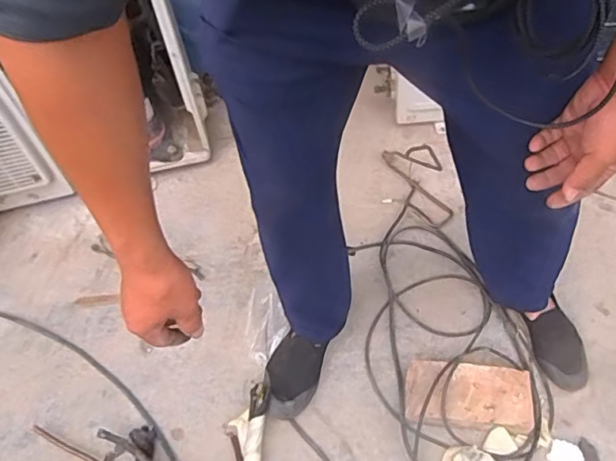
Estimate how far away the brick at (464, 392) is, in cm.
100.4
